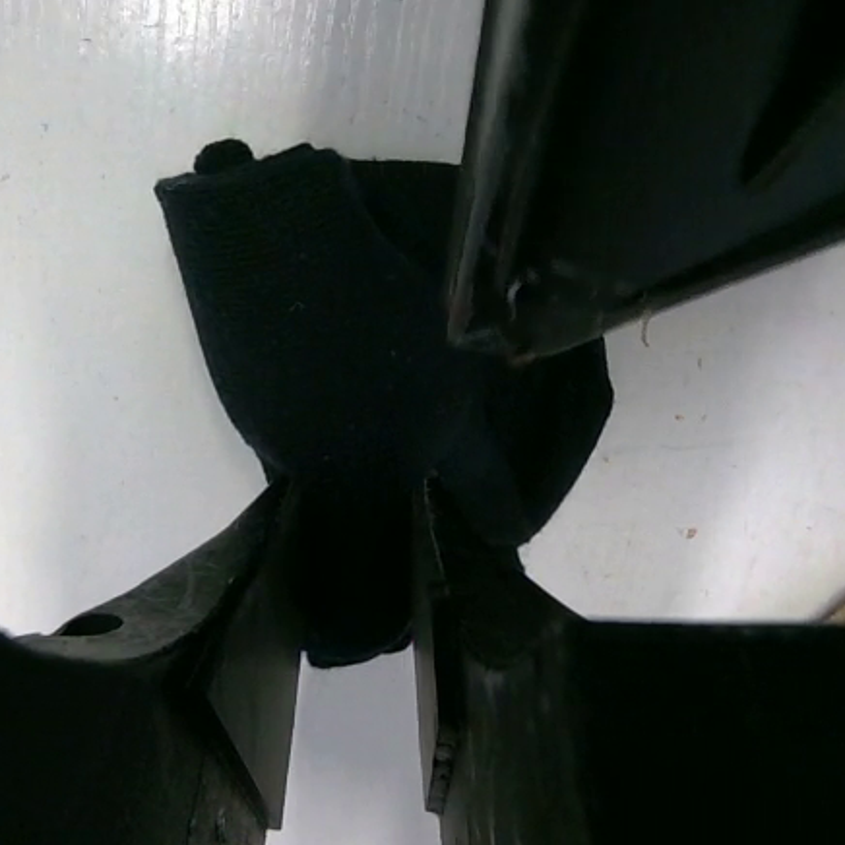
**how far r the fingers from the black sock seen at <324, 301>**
~4.5 centimeters.

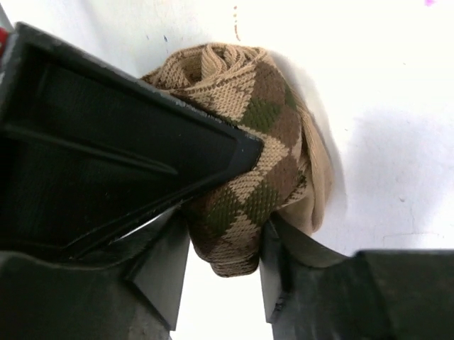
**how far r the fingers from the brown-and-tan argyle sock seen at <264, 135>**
~6.0 centimeters.

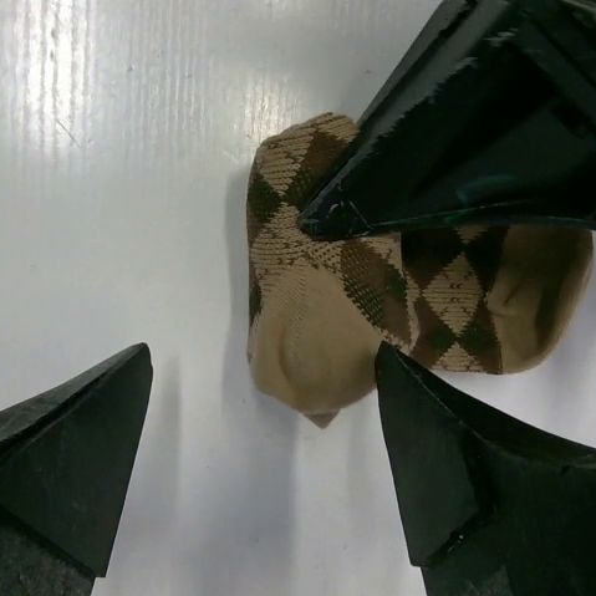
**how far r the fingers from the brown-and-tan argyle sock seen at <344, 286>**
~3.5 centimeters.

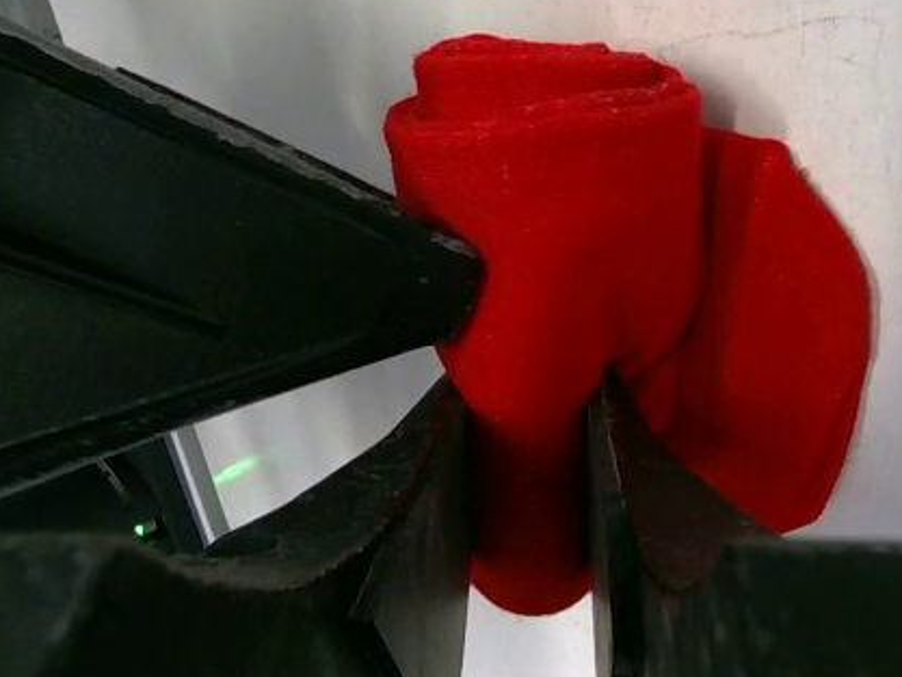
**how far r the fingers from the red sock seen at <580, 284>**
~3.6 centimeters.

